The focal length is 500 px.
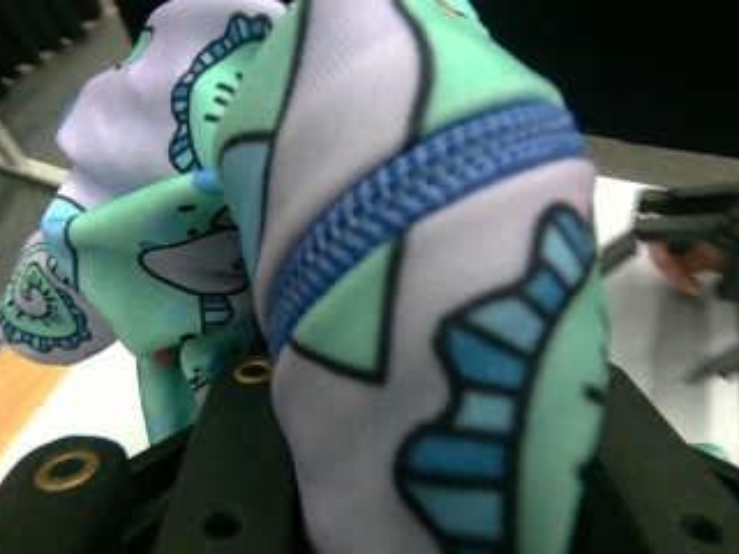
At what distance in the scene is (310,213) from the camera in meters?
0.053

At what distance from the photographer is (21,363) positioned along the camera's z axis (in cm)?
43.9

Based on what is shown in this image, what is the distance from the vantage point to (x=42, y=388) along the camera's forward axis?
0.420 metres

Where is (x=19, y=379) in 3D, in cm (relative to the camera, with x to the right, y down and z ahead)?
(-31.1, 9.2, 42.8)

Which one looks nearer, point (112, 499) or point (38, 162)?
point (112, 499)

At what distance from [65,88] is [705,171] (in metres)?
2.236

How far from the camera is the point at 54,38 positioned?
80.54 inches

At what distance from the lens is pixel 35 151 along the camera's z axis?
1679mm

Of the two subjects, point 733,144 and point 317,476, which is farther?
point 733,144

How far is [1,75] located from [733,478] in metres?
2.514

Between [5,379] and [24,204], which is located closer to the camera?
[5,379]

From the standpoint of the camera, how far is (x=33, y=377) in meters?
0.429

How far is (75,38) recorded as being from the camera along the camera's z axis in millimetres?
2141

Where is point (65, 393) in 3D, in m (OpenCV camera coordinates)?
(-0.248, 0.095, 0.395)

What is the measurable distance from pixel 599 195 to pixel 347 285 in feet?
1.664

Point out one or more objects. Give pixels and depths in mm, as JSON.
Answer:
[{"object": "cloth", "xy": [433, 287], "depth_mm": 49}]

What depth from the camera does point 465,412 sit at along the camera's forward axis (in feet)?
0.160

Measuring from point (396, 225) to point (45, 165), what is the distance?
188.2 centimetres
